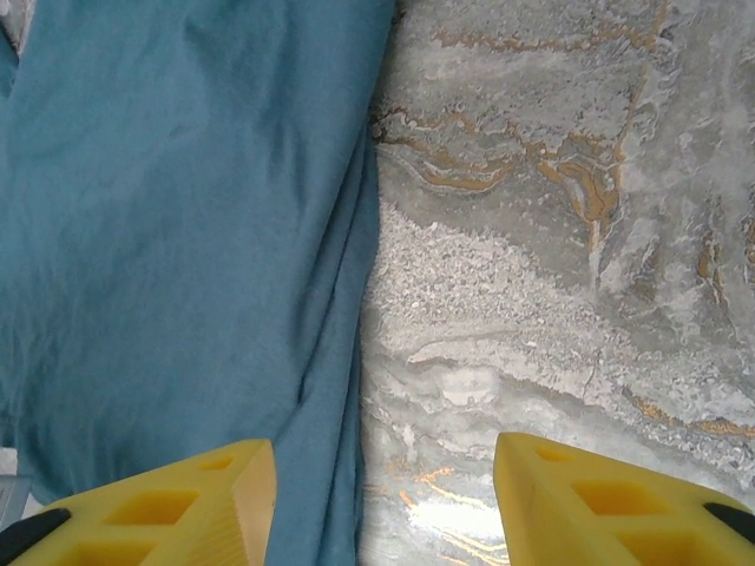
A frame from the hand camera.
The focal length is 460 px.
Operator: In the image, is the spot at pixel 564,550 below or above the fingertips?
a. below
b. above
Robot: a
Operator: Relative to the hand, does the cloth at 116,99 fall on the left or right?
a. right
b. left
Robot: b
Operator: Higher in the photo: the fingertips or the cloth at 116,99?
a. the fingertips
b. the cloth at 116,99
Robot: b
